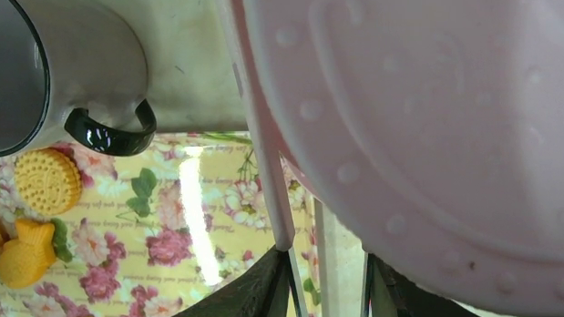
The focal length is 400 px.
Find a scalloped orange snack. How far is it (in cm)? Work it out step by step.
Location: (26, 258)
Endpoints: (4, 245), (52, 264)
Size in pixels = sqrt((52 - 4)^2 + (264 - 245)^2) = 52 px
Real size ≈ 3.9 cm
Distance = focal length * real size / size in pixels = 400 * 3.9 / 52 = 30.0 cm
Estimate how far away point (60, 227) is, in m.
0.302
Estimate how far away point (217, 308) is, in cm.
8.4
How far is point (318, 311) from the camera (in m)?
0.289
